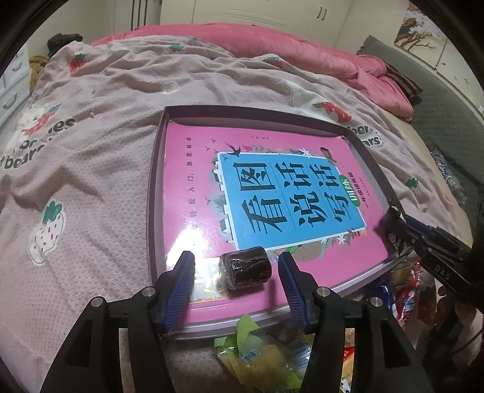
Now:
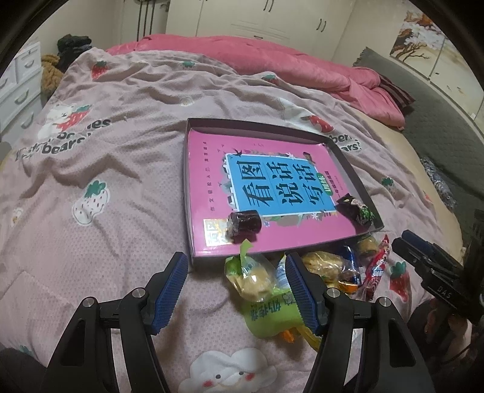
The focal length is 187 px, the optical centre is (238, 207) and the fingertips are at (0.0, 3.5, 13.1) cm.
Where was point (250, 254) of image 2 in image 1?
[255, 331]
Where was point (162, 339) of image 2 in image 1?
out of view
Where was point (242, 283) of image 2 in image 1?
[240, 375]
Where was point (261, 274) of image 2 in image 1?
[271, 361]
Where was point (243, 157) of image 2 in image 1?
[242, 157]
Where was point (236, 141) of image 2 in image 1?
[232, 134]
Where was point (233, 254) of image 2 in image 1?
[226, 332]
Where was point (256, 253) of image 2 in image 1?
[264, 327]
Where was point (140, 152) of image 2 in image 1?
[101, 158]
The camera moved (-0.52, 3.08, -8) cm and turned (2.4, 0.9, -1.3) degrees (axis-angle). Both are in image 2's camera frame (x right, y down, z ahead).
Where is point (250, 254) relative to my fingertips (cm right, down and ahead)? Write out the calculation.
In image 1: (255, 331)
Lens distortion: too large to triangulate
Depth by eye ≈ 16.1 cm
Right of the camera ≈ 1.1 cm
Down from the camera ≈ 4.2 cm
Offset = (right, down, depth) - fingertips = (1.1, 4.2, 16.1) - (0.0, 3.5, 13.1) = (1.1, 0.7, 3.0) cm
If I closed now, would that point be between the fingertips? no
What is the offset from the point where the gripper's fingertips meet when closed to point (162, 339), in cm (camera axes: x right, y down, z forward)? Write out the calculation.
In image 1: out of view, so can't triangulate
Depth by eye ≈ 12.4 cm
Right of the camera ≈ -6.6 cm
Down from the camera ≈ 11.6 cm
Offset = (right, down, depth) - fingertips = (-6.6, 11.6, 12.4) - (0.0, 3.5, 13.1) = (-6.6, 8.1, -0.7) cm
If I closed now, would that point be between the fingertips? no
